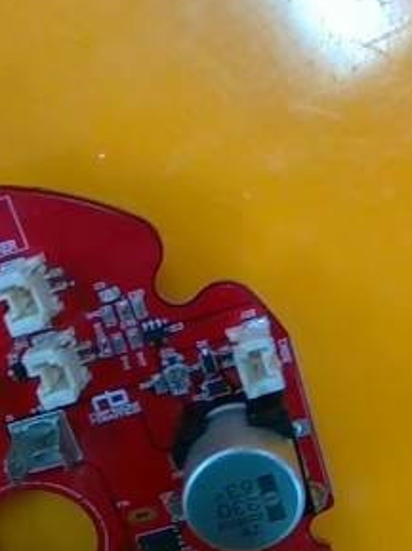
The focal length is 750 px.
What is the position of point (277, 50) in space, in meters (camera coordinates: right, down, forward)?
(0.010, -0.032, 0.112)

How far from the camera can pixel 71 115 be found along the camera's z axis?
114 mm

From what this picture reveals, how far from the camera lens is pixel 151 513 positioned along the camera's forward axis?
112 mm

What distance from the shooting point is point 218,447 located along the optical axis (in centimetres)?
9.4

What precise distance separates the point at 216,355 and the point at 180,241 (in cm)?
2.0

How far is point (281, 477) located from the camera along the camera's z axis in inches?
3.64

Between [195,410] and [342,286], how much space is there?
3.0 centimetres

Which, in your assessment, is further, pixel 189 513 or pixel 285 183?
pixel 285 183

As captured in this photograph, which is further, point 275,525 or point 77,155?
point 77,155

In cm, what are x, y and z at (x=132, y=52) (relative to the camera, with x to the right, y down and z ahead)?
(-1.0, -3.1, 11.3)

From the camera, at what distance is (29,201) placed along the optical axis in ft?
0.330

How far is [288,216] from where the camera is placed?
115 millimetres

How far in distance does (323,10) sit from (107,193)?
0.040 metres

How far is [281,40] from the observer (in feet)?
0.368

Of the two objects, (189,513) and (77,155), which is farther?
(77,155)

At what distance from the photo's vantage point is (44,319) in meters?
0.097

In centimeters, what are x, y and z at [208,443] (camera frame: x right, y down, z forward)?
(0.0, 2.2, 9.6)

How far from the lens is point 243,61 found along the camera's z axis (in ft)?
0.369

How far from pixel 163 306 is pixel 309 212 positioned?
28 millimetres

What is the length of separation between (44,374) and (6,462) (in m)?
0.015
